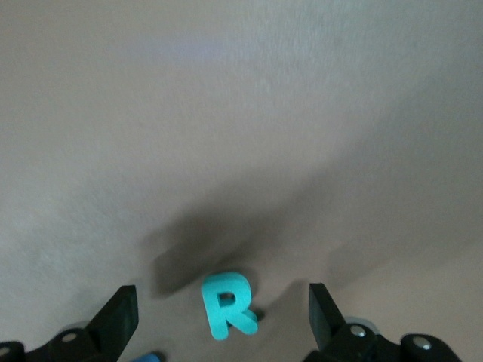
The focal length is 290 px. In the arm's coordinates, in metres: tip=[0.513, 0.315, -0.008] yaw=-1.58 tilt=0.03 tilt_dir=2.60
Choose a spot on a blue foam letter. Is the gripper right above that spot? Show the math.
Blue foam letter: pixel (223, 311)
Going straight down, the gripper lands at: (223, 288)
Gap right in the picture ≈ 0.000 m
Gap up in the picture ≈ -0.010 m
Picture right, in the arm's axes = (cos(yaw), sin(yaw)) = (cos(-1.58), sin(-1.58)) = (-0.009, -1.000)
Picture up, in the arm's axes = (-sin(yaw), cos(yaw)) = (1.000, -0.009)
Move = gap right × picture right + gap up × picture up = 0.000 × (-0.009, -1.000) + (-0.010) × (1.000, -0.009) = (-0.010, 0.000) m
Goal = tip + move = (0.513, 0.315) + (-0.010, 0.000) = (0.503, 0.315) m
Distance to move = √((-0.010)² + 0.000²) = 0.010 m
Lined up (within 0.02 m)? 0.010 < 0.02, so yes
